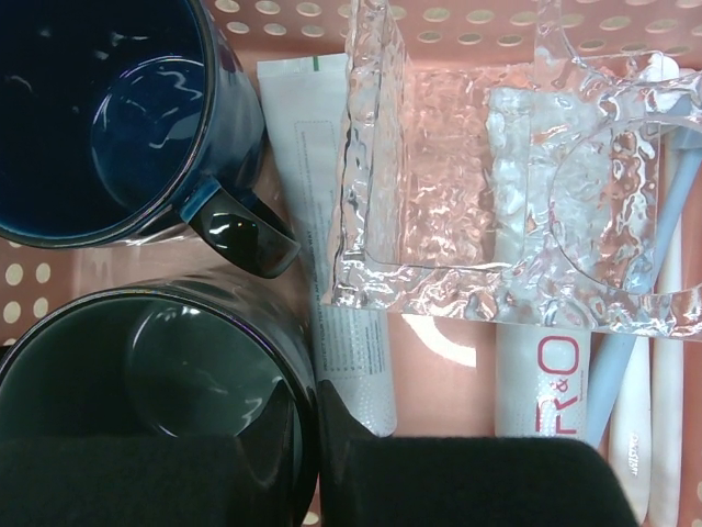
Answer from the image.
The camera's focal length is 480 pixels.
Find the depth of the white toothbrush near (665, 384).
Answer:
19.6cm
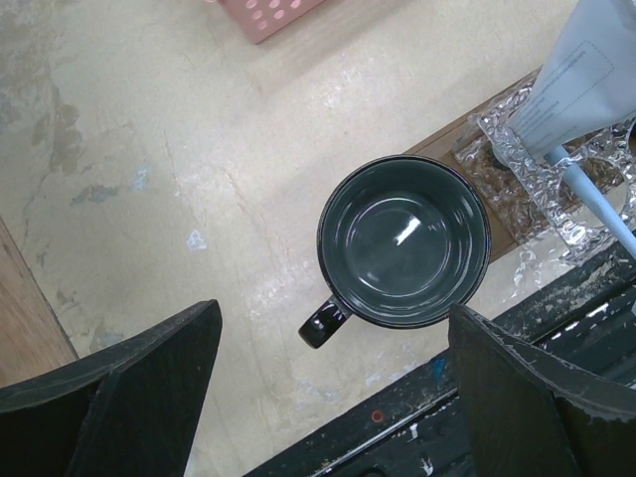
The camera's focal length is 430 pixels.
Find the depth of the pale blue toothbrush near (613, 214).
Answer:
20.2cm
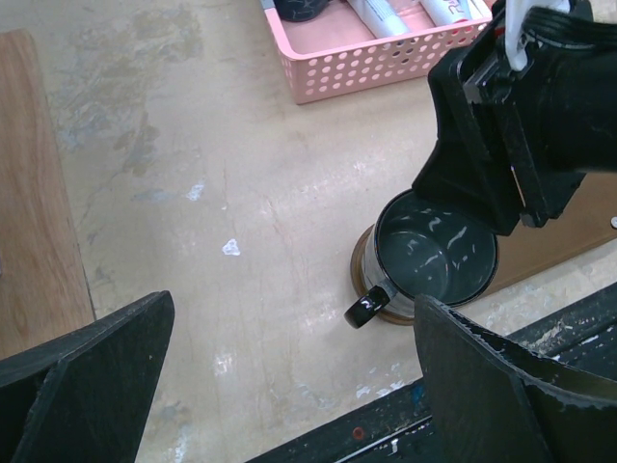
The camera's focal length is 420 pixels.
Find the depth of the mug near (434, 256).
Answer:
35.7cm
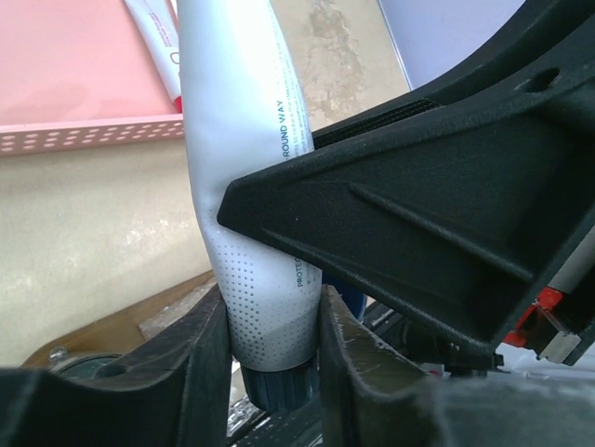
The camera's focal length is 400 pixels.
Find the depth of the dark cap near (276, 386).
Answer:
12.3cm
